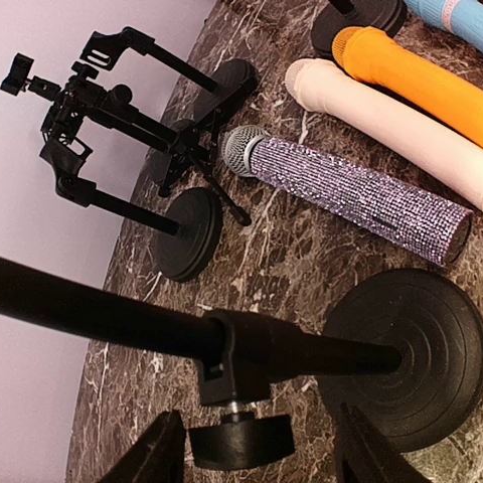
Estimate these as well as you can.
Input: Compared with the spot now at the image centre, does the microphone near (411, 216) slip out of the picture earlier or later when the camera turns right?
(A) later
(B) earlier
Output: (A)
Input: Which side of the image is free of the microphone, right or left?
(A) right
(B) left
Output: (B)
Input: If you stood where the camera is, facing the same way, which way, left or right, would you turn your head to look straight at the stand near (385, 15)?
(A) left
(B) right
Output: (B)
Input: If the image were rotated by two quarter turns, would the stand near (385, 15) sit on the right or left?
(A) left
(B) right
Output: (A)
